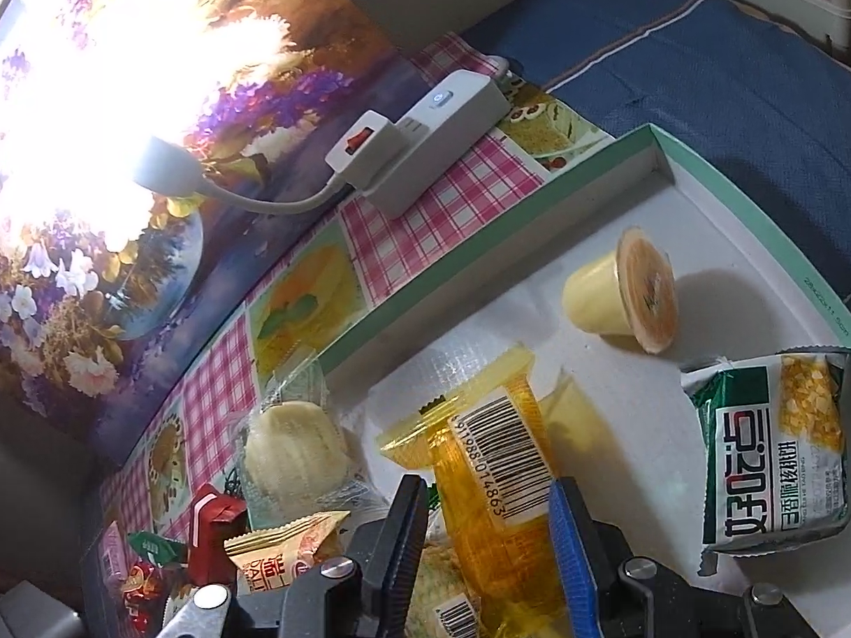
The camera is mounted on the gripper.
A grasp on the barcode at [512, 472] requires a jaw opening of about 2.2 cm.
The true length of the barcode at [512, 472], not its pixel size, is 4.1 cm.
The barcode at [512, 472] appears at a camera distance of 13.4 cm.
